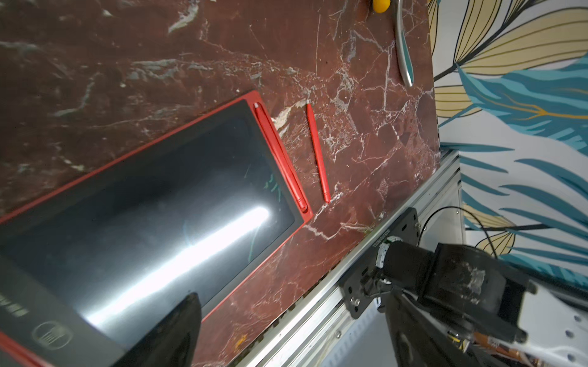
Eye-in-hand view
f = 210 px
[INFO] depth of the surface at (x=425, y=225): 0.41 m
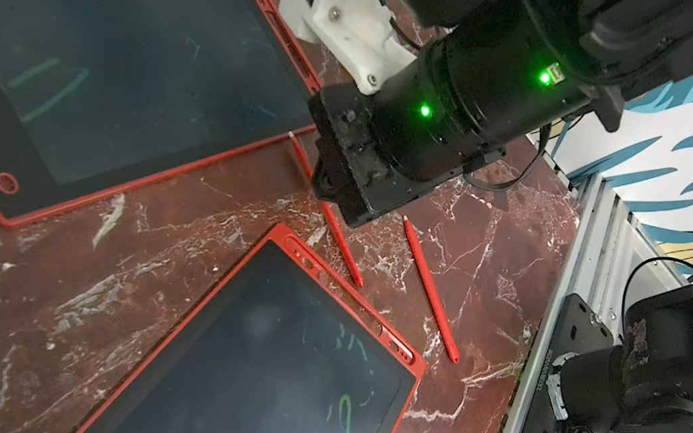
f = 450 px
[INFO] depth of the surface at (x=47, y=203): 0.26 m
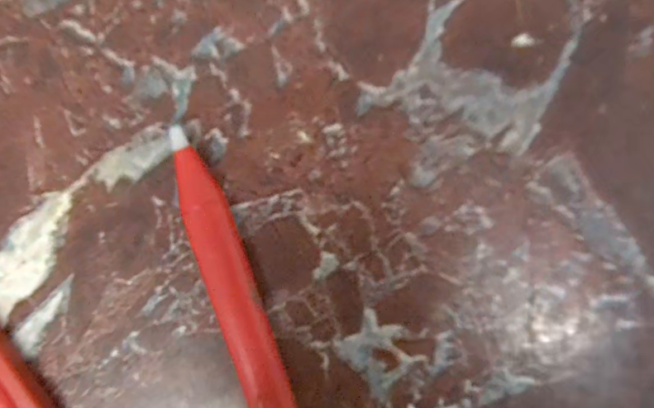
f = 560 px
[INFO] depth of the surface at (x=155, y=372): 0.11 m
